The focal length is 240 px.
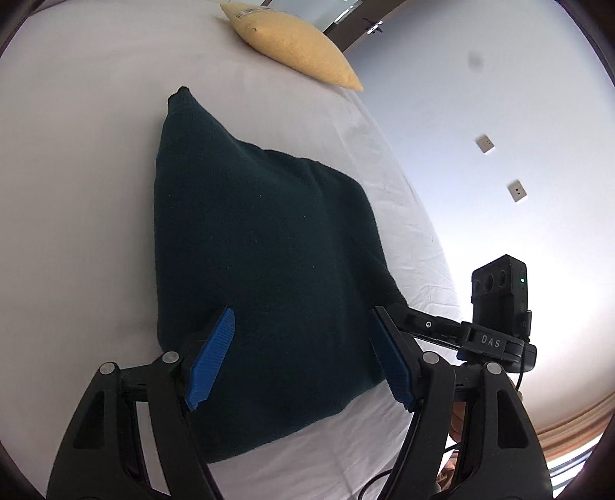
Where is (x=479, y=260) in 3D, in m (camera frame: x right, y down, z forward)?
(1.194, 0.088, 1.268)

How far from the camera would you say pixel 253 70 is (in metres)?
0.41

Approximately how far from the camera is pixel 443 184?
144.6 centimetres

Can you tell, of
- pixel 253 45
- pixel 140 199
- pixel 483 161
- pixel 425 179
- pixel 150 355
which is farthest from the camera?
pixel 425 179

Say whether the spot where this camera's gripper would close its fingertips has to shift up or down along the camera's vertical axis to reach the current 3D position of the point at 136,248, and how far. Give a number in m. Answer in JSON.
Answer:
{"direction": "up", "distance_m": 0.034}

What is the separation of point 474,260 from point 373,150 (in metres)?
1.25

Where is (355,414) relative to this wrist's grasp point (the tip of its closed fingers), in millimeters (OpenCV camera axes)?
(58, 144, 72)

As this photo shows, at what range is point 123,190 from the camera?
6.37 inches

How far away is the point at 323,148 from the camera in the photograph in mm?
419

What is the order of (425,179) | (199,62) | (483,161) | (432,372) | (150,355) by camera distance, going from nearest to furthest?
(432,372)
(150,355)
(199,62)
(483,161)
(425,179)

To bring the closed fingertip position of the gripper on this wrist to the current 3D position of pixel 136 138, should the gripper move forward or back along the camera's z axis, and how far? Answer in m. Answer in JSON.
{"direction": "forward", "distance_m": 0.057}

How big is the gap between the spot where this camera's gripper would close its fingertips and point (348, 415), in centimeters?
16.1

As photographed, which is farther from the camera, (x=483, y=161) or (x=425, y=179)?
(x=425, y=179)

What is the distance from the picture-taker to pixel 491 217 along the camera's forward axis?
1.19m

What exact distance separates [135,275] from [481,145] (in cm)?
185.6

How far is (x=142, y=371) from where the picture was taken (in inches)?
2.51

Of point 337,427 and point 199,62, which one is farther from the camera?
point 199,62

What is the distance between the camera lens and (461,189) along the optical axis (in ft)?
4.41

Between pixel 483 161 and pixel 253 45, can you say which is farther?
pixel 483 161

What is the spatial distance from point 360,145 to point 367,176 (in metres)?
0.12

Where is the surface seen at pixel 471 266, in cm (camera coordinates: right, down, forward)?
(115.4, 13.4, 131.8)

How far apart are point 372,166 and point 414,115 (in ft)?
5.14

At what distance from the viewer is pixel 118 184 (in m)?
0.16

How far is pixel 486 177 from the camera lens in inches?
46.69

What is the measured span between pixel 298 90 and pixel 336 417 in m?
0.63

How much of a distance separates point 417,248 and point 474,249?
1.22 meters

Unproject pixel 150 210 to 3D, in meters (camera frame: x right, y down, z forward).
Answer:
(-0.130, -0.031, 0.174)
